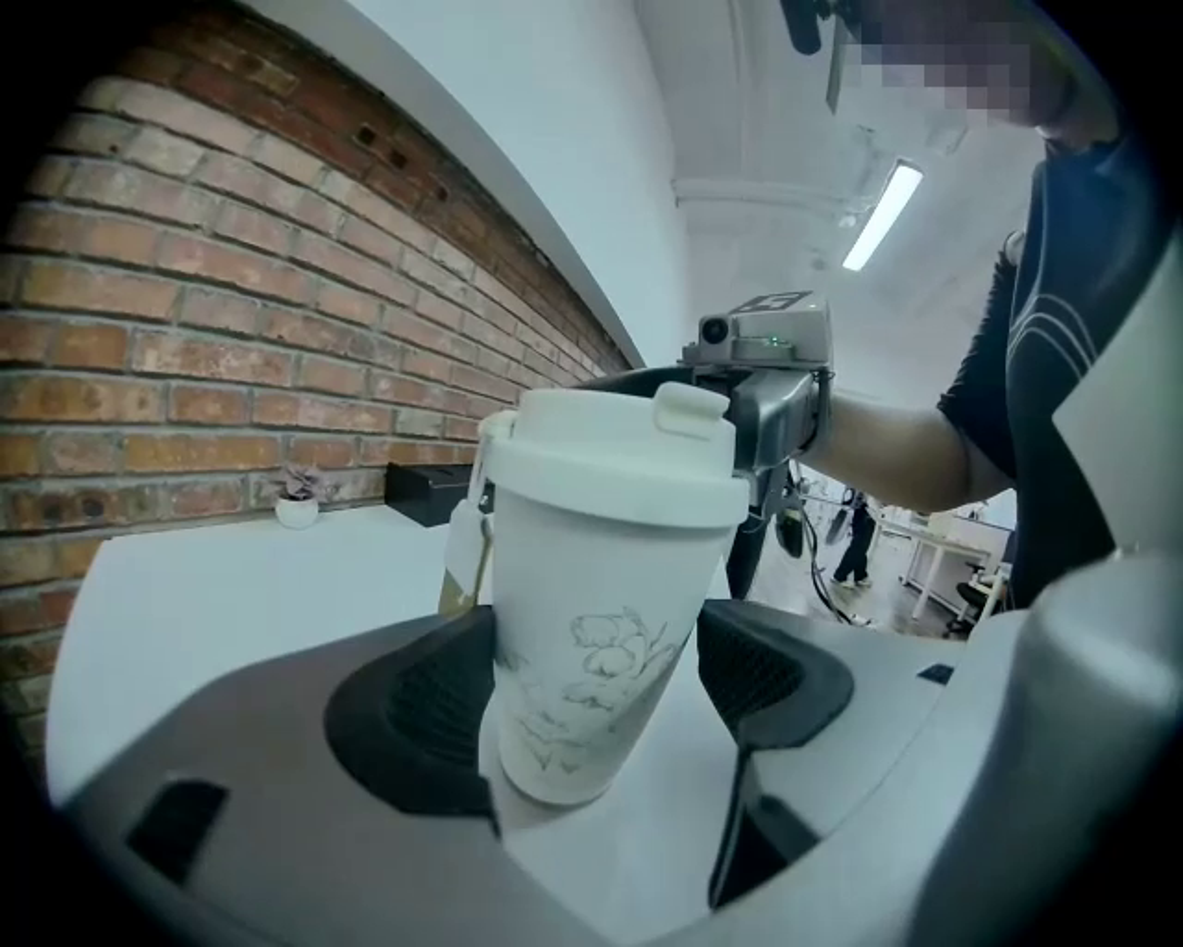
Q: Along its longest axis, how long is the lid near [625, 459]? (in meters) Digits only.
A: 0.057
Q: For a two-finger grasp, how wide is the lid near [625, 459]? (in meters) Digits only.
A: 0.024
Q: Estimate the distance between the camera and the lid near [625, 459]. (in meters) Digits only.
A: 0.054
